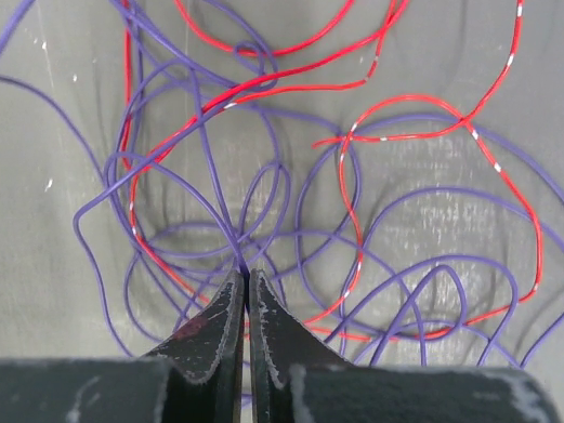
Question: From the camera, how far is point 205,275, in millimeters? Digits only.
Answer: 204

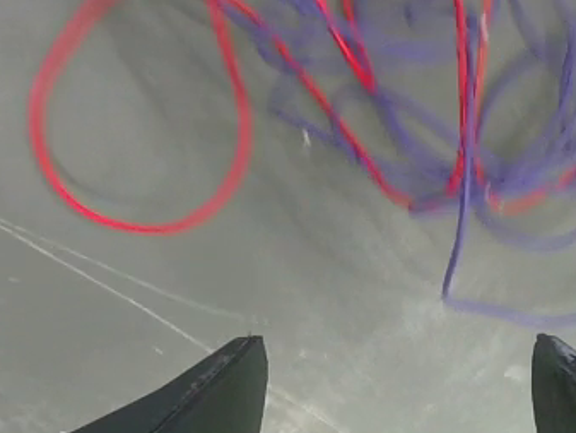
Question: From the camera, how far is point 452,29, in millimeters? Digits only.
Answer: 229

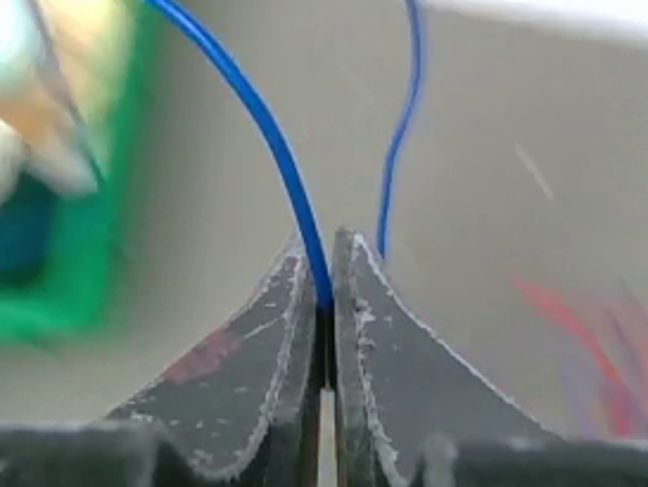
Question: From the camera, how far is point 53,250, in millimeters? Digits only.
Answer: 585

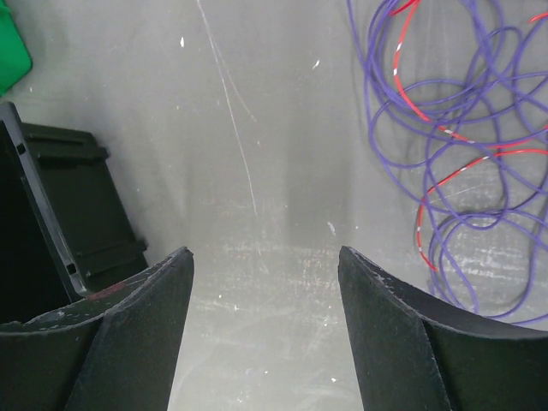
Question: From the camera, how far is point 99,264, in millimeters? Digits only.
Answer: 242

